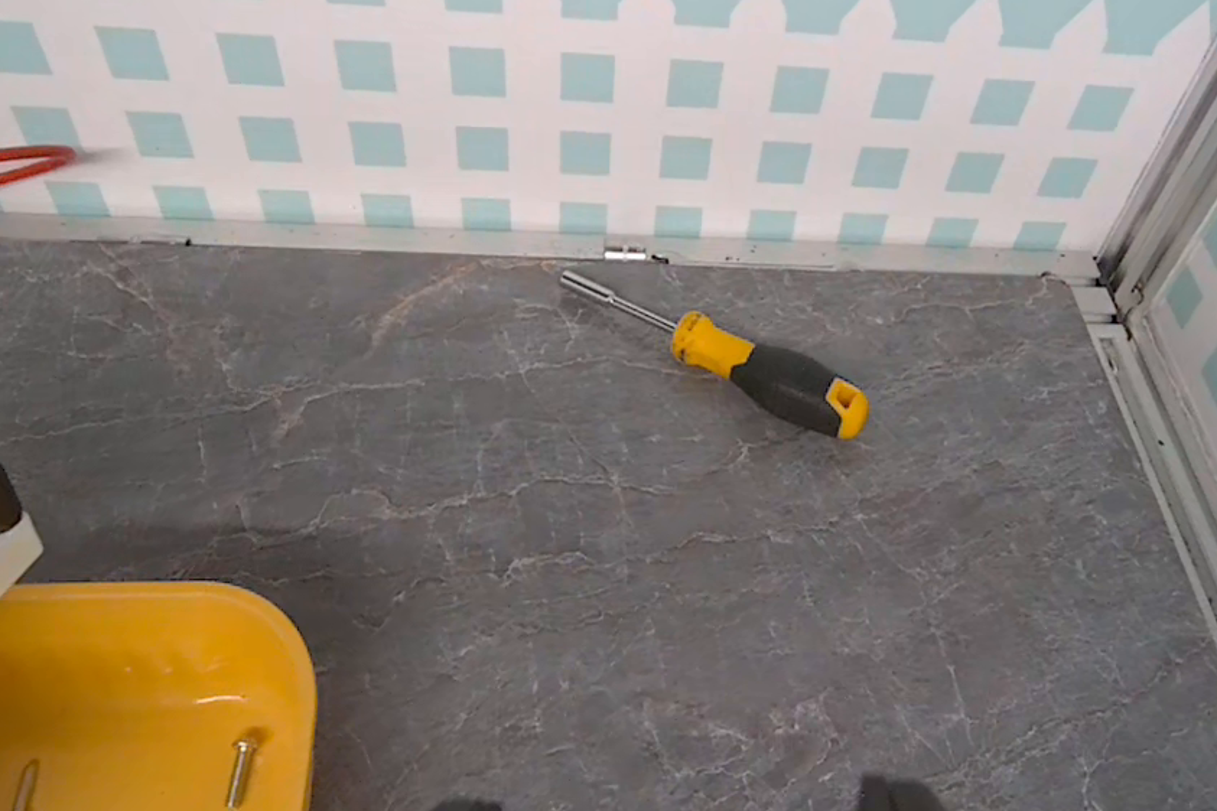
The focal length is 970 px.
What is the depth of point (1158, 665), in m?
0.457
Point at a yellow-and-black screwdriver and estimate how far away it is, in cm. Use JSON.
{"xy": [783, 378], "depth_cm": 50.9}
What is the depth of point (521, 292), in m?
0.565
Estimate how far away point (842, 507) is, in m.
0.494
